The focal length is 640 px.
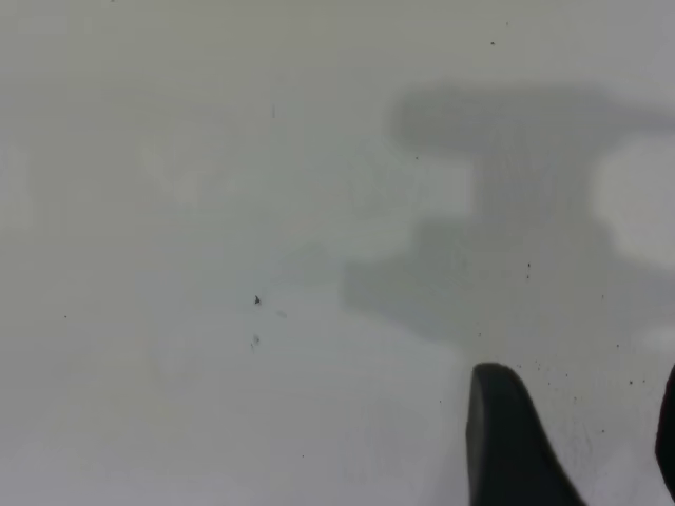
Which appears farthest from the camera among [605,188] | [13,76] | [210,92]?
[13,76]

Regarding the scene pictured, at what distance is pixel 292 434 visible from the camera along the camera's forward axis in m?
0.334

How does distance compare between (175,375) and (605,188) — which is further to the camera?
(175,375)

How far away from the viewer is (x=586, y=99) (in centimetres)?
27.7

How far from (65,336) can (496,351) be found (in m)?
0.232

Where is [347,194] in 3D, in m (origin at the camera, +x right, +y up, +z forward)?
(0.001, 0.032, 0.309)

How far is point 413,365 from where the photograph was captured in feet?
1.027

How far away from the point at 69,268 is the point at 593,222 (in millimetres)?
268

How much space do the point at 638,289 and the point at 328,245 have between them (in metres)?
0.141

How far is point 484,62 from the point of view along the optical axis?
28.6cm

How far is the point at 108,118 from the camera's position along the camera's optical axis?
13.19 inches

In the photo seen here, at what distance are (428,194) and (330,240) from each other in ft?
0.173

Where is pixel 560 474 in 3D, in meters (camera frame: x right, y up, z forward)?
(0.029, -0.029, 0.088)

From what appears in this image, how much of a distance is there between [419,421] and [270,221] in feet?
0.401

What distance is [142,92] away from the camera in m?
0.328

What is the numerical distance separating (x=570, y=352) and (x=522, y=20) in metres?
0.148

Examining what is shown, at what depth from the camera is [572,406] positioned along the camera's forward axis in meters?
0.297

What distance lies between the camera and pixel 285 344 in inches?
12.91

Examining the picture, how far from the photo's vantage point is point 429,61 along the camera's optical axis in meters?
0.291

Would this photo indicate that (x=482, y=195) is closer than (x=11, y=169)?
Yes

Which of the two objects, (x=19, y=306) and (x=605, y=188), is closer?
(x=605, y=188)

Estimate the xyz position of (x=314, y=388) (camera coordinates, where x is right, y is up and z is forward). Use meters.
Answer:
(-0.015, -0.065, 0.327)

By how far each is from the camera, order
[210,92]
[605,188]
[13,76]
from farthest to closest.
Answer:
[13,76], [210,92], [605,188]
